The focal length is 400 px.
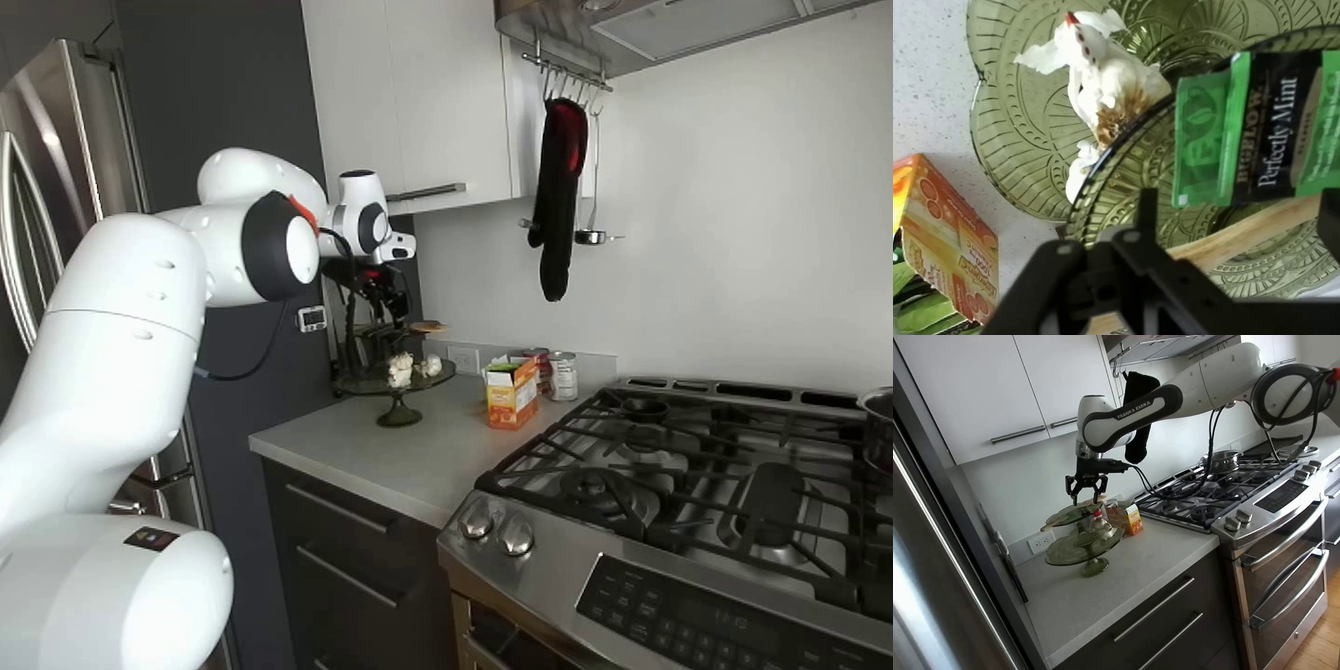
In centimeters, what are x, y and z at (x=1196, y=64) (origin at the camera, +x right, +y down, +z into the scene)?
(5.6, -7.2, 27.5)

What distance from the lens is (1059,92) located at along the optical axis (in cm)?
26.7

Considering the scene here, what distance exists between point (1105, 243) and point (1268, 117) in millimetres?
79

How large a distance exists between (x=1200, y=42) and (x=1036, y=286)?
215 mm

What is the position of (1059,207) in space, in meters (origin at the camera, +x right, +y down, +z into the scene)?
(-0.044, 0.031, 0.321)

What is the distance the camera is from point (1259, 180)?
165mm

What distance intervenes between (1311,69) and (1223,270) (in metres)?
0.13

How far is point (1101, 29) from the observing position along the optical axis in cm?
22.2

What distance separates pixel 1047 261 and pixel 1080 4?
0.17m

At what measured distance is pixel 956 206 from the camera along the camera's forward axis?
41.0cm

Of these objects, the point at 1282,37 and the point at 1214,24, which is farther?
the point at 1214,24

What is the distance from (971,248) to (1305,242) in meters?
0.30

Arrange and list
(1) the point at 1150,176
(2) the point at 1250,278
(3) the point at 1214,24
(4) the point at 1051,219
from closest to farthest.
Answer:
1. (1) the point at 1150,176
2. (2) the point at 1250,278
3. (3) the point at 1214,24
4. (4) the point at 1051,219

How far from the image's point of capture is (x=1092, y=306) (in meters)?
0.12

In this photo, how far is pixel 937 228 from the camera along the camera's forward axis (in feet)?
1.18

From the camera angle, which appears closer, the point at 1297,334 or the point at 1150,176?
the point at 1297,334

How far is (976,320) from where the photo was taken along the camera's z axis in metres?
0.34

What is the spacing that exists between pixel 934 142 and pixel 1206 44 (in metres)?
0.26

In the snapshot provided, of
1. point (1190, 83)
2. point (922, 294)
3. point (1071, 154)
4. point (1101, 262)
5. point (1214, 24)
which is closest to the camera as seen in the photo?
point (1101, 262)

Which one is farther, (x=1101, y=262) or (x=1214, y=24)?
(x=1214, y=24)

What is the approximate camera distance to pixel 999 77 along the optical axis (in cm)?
25.2

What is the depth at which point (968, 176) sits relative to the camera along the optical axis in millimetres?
417

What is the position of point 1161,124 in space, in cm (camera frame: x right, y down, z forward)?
(1.8, -1.7, 15.5)
